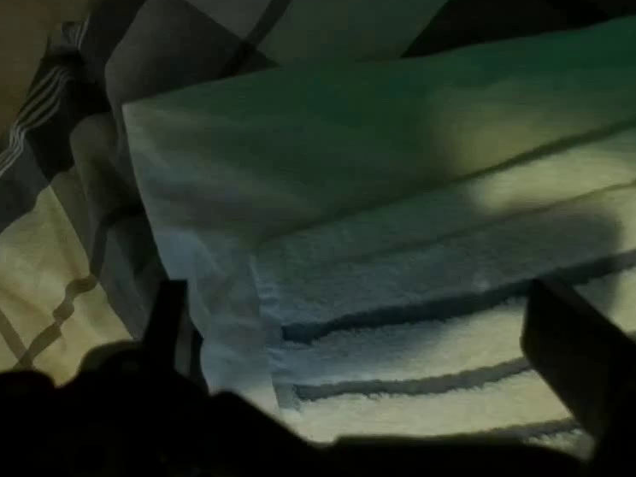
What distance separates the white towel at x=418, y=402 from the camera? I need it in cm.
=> 21.1
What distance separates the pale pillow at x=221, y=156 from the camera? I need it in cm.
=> 21.5
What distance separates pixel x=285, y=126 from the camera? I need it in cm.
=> 21.1
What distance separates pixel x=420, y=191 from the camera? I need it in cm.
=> 20.2
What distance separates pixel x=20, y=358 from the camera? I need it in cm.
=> 33.5
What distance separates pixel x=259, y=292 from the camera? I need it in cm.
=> 21.3
